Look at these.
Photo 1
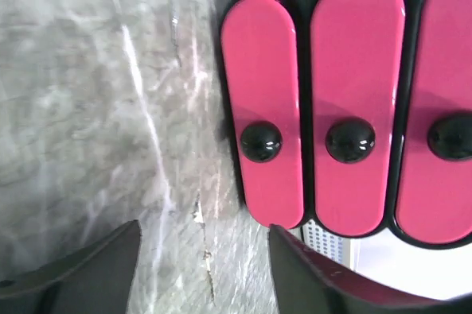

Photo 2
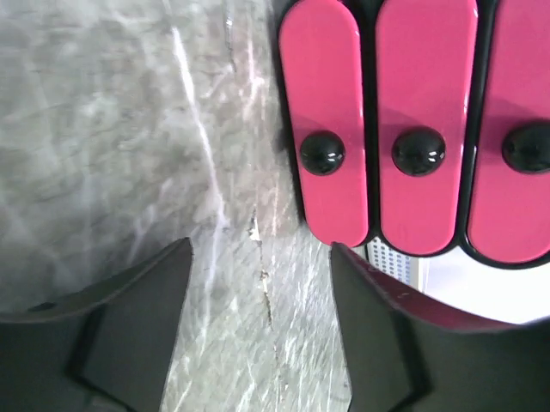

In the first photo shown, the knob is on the right.
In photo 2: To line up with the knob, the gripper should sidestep right.
